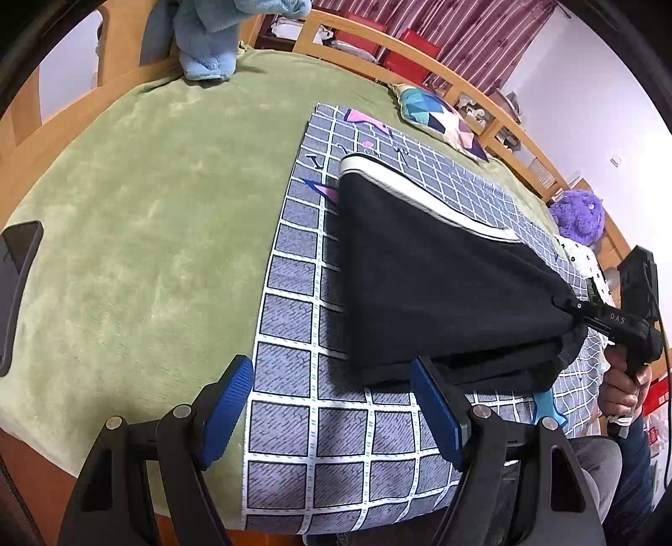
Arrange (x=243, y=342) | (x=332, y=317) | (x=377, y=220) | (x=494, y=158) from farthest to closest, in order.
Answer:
(x=494, y=158) > (x=377, y=220) > (x=332, y=317) > (x=243, y=342)

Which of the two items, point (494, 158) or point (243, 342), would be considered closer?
point (243, 342)

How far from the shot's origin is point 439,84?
1453 millimetres

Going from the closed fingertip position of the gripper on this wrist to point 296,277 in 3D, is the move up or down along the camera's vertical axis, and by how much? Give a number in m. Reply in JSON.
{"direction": "up", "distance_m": 0.047}

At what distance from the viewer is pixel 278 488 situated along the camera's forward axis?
0.394 feet

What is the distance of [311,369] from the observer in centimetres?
16.9

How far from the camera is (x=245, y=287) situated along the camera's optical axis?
0.18m

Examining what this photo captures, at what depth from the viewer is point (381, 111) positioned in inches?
24.02

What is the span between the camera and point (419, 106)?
0.62 meters

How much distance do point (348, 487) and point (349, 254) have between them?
0.18m

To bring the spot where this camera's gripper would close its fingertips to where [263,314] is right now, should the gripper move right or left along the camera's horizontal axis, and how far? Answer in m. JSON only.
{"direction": "left", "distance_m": 0.048}

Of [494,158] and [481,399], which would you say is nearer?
[481,399]

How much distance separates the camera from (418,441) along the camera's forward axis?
16.9cm

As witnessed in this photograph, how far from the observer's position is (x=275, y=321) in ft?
0.58

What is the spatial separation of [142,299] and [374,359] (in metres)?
0.16

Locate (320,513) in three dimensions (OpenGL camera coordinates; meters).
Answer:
(-0.007, -0.140, -0.120)

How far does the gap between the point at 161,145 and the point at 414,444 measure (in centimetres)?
40.0

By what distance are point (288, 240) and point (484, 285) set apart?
0.644 feet

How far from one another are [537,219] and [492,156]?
37.0 cm

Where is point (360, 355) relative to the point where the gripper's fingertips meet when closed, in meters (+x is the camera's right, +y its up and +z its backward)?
(0.019, -0.007, -0.037)

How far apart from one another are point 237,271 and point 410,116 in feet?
2.36

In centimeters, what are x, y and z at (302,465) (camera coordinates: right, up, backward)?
(-1.8, -10.6, -13.3)

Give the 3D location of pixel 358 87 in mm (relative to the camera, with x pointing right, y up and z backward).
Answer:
(87, 678, -657)

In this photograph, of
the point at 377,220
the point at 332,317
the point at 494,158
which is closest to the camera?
the point at 332,317

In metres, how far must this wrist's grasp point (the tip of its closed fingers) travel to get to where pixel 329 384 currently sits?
0.05

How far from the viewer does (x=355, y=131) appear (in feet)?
1.28

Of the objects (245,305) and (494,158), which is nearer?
(245,305)
